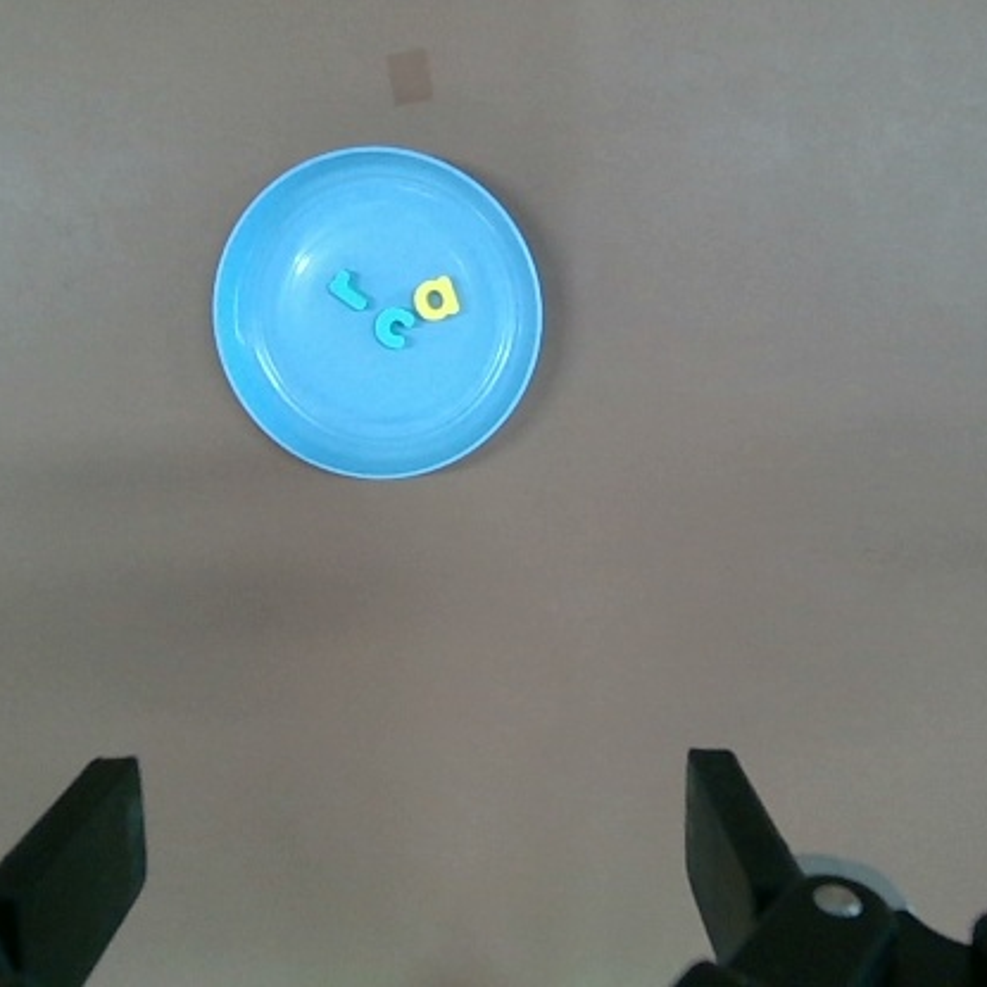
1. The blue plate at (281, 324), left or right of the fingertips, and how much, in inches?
Left 4.4 inches.
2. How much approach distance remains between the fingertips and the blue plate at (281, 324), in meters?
0.415 meters.
